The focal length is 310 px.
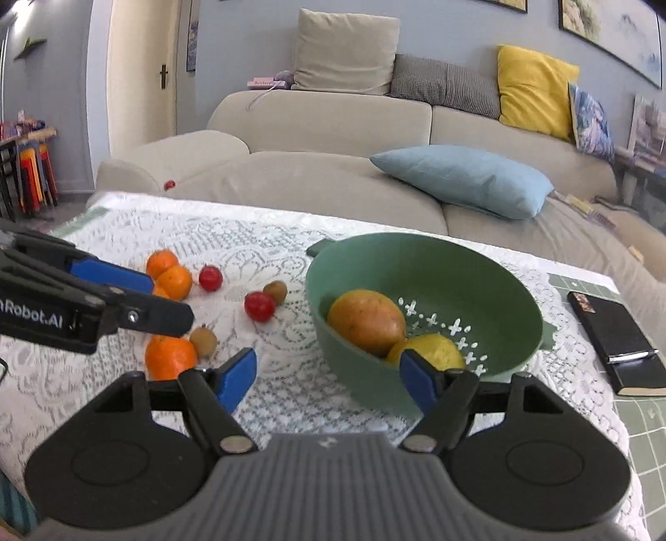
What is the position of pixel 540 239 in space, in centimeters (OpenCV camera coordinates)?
(48.8, -9.6, 59.7)

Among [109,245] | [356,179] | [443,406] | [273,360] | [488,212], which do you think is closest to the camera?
[443,406]

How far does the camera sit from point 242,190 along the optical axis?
0.70m

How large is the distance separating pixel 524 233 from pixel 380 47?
1.04m

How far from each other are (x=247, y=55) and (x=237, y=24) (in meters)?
0.21

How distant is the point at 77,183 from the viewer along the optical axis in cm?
182.5

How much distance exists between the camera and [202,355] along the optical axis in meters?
0.26

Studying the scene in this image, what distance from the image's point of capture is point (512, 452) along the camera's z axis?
0.05m

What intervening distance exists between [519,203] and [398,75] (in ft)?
2.97

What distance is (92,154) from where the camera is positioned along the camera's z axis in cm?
169.3

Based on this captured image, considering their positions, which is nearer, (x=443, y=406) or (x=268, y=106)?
(x=443, y=406)

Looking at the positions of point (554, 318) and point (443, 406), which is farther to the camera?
point (554, 318)

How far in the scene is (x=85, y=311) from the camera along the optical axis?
8.0 centimetres

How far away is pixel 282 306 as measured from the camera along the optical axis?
0.34 m

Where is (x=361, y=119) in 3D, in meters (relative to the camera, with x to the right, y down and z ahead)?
(0.130, -0.654, 1.148)

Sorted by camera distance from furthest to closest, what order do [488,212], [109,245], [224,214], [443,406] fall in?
[488,212]
[224,214]
[109,245]
[443,406]

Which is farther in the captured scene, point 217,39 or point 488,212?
point 217,39

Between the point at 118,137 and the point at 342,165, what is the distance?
2223mm

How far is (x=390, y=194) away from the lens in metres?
0.72

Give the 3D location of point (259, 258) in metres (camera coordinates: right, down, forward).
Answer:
(-0.098, -0.031, 0.429)

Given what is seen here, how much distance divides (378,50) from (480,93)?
1.570ft

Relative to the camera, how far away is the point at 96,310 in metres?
0.08

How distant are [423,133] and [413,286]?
1.02 meters
